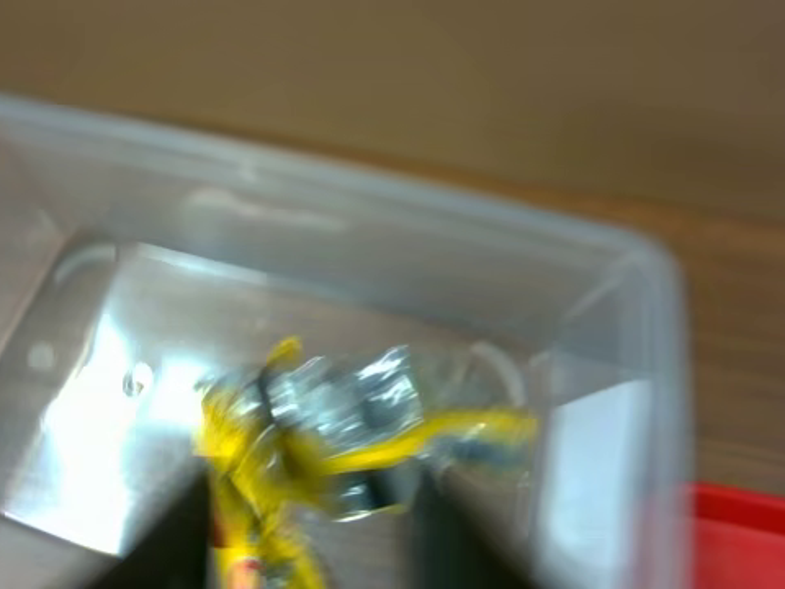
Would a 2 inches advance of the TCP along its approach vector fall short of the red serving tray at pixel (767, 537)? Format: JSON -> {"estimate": true}
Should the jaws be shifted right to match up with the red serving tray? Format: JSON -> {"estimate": true}
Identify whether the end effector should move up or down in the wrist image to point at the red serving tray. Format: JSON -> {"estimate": "down"}
